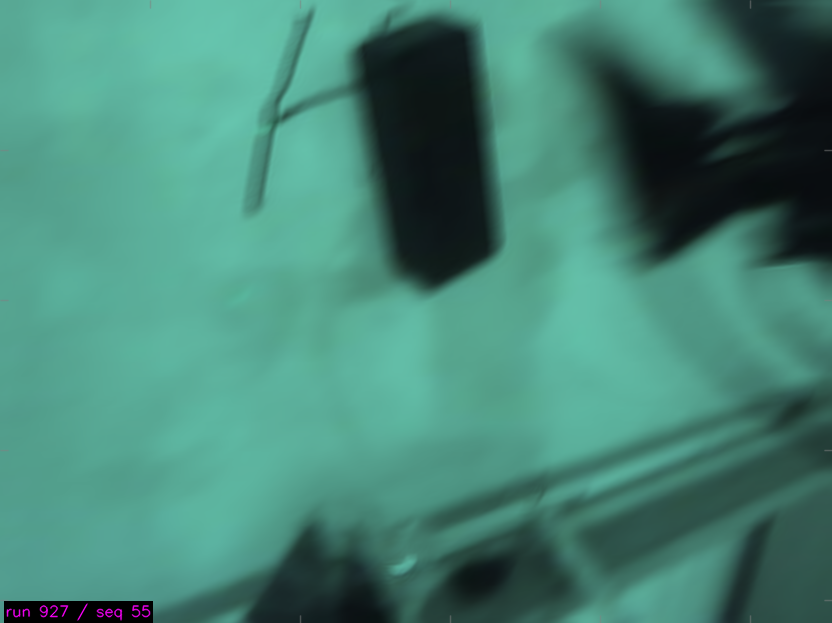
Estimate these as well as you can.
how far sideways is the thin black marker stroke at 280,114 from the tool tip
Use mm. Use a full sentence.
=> Measured sideways from the fingers, the position of the thin black marker stroke at 280,114 is 48 millimeters to the left.
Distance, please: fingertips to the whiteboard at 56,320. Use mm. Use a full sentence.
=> The whiteboard at 56,320 is located 274 millimeters from the end effector's fingertips.
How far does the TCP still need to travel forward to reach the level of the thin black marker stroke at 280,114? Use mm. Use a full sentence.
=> The forward offset of the thin black marker stroke at 280,114 from the gripper's fingertips along the tool axis is 271 millimeters.
